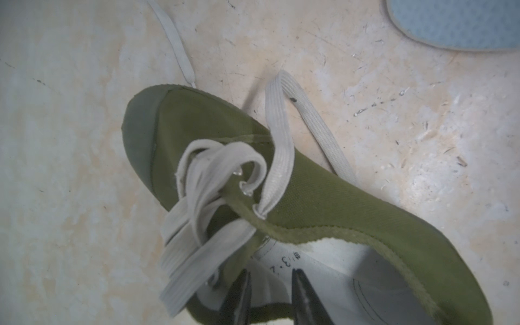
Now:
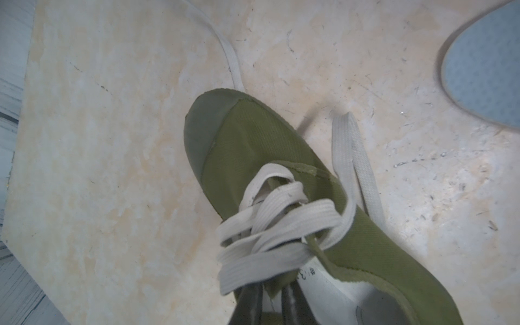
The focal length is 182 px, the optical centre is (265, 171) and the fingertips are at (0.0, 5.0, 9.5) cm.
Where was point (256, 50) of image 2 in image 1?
[196, 12]
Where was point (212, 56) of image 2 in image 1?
[151, 26]
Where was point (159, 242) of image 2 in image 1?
[121, 245]
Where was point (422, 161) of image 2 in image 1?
[381, 104]
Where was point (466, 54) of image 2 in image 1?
out of view
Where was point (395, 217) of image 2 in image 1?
[364, 171]
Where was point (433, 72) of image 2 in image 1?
[379, 5]
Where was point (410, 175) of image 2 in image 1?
[372, 122]
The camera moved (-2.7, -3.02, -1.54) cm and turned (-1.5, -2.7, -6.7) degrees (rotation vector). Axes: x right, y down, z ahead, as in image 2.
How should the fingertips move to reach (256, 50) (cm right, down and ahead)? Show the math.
Same point in image 1: (196, 12)
Lens distortion: small
Without the rotation = (196, 12) rotated by (1.5, 2.7, 6.7) degrees = (223, -1)
Disparity in y = -1 - 50 = -51 px
Pixels from centre = -1 - 171 = -172 px
Depth = (focal length * move down - pixels from centre * move ahead) / disparity = (182 * (-3.02) - (-172) * (-1.54)) / (-51) = (-549.64 - 264.88) / (-51) = -814.52 / (-51) = 16.0 cm
Right of the camera: about -0.8 cm
Down from the camera: about -10.0 cm
From the fingertips = (right, down, depth) - fingertips = (-0.8, -10.0, 16.0) - (0.0, 5.0, 9.5) = (-0.8, -15.0, 6.5) cm
Between the fingers? no
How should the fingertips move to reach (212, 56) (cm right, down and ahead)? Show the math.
Same point in image 1: (151, 26)
Lens distortion: small
Without the rotation = (151, 26) rotated by (1.5, 2.7, 6.7) degrees = (178, 10)
Disparity in y = 10 - 56 = -46 px
Pixels from centre = 10 - 171 = -161 px
Depth = (focal length * move down - pixels from centre * move ahead) / disparity = (182 * (-3.02) - (-161) * (-1.54)) / (-46) = (-549.64 - 247.94) / (-46) = -797.58 / (-46) = 17.3 cm
Right of the camera: about -5.0 cm
Down from the camera: about -10.3 cm
From the fingertips = (right, down, depth) - fingertips = (-5.0, -10.3, 17.3) - (0.0, 5.0, 9.5) = (-5.0, -15.3, 7.8) cm
Between the fingers? no
